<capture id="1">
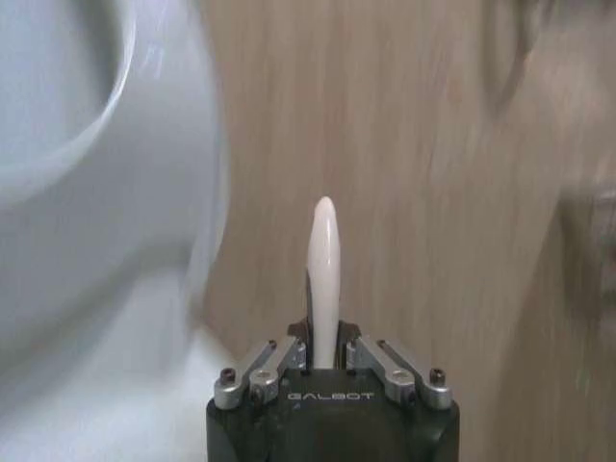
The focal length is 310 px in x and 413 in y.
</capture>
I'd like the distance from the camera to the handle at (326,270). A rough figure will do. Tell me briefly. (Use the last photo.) Roughly 19 cm.
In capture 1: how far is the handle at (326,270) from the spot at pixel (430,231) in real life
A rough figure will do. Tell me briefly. Looks like 34 cm.
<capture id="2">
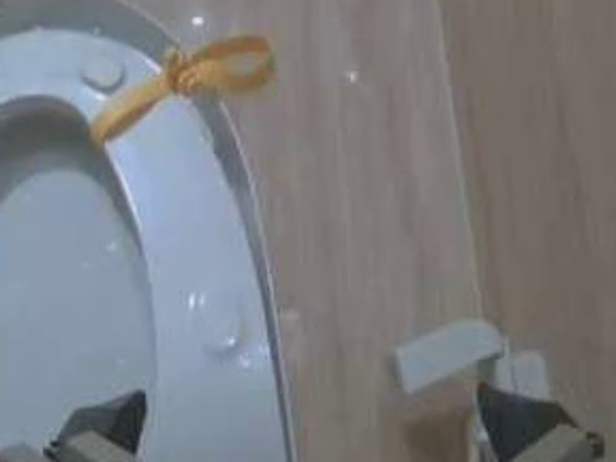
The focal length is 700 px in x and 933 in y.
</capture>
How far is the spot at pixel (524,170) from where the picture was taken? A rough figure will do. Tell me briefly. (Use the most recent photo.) Approximately 71 cm.
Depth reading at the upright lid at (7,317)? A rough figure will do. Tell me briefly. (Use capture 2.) It's about 54 cm away.
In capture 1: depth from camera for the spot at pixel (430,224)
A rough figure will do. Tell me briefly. The camera is 48 cm from the spot at pixel (430,224).
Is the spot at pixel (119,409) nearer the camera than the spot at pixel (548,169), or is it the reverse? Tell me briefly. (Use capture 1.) The nearer one is the spot at pixel (119,409).
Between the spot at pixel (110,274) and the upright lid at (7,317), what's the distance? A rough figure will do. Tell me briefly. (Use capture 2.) Estimated: 8 cm.
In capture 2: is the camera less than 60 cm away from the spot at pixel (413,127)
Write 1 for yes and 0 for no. 0
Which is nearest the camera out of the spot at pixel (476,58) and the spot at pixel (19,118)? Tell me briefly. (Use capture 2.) The spot at pixel (19,118) is closest.
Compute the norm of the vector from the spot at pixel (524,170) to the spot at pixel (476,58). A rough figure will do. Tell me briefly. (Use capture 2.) Straight line: 15 cm.
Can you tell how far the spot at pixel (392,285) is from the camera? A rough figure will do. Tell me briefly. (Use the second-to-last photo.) Its depth is about 50 cm.
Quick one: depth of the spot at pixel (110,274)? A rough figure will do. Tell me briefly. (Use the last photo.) 56 cm or so.
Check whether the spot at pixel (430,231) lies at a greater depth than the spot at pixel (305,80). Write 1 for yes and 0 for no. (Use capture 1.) 0
